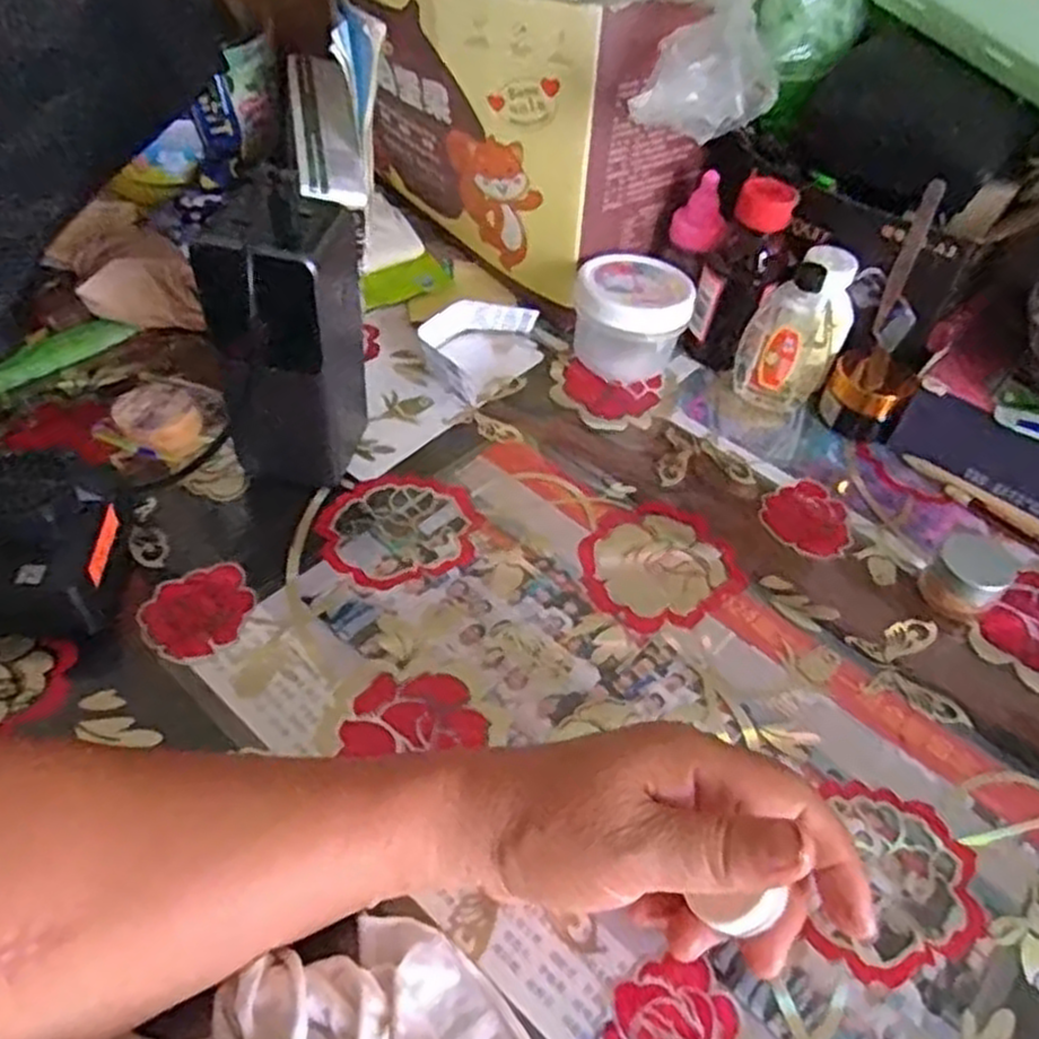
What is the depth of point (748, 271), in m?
0.46
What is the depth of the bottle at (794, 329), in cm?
46.6
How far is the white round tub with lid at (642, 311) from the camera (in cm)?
49.0
